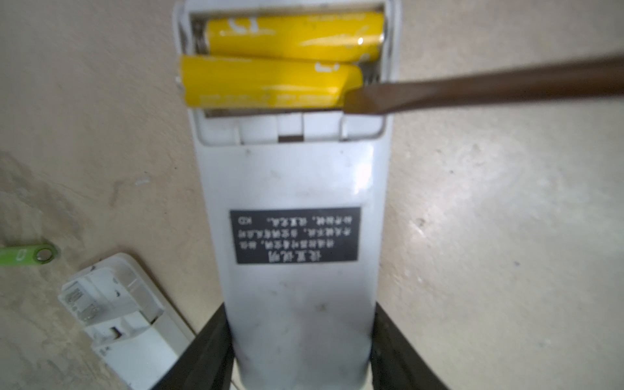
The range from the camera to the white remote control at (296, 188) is 0.06 metres.
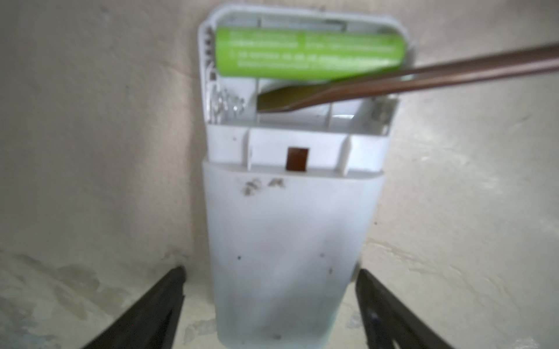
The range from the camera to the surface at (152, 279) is 0.10 metres.
